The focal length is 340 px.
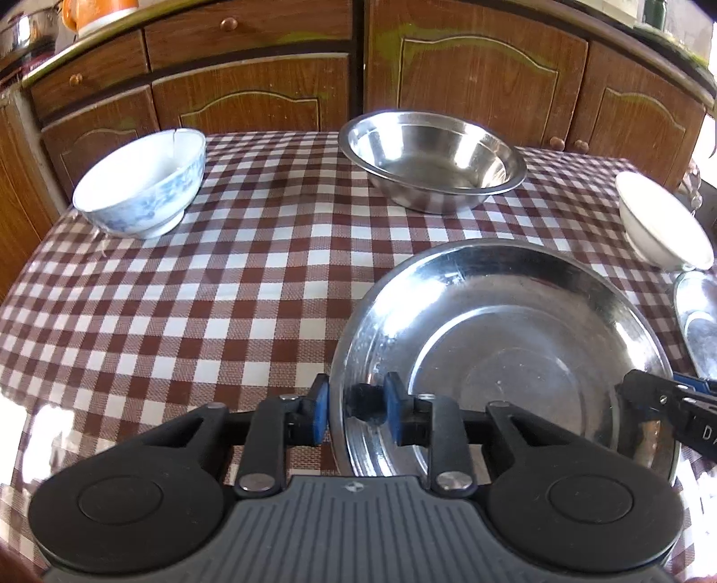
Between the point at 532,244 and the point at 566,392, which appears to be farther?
the point at 532,244

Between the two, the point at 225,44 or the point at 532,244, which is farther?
the point at 225,44

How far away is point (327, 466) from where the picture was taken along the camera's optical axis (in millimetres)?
148

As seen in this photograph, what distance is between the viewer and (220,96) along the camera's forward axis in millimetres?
464

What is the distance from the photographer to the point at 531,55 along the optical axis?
367mm

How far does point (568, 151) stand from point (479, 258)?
0.497 m

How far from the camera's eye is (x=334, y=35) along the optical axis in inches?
15.44

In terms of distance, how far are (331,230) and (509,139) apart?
437 millimetres

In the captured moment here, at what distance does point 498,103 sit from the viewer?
1.458ft

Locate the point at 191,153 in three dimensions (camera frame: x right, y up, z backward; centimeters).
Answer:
(-14.8, 13.5, -24.8)

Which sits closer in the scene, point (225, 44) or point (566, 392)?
point (566, 392)

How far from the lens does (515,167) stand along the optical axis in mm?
253

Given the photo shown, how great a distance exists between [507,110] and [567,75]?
139mm

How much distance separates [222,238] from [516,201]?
275 millimetres

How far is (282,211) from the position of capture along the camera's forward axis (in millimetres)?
271

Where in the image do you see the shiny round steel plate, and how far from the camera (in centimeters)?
(503, 358), 17.9 centimeters

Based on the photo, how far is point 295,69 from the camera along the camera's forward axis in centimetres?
43.6

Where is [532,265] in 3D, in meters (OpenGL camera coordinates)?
(0.116, 0.026, -0.197)
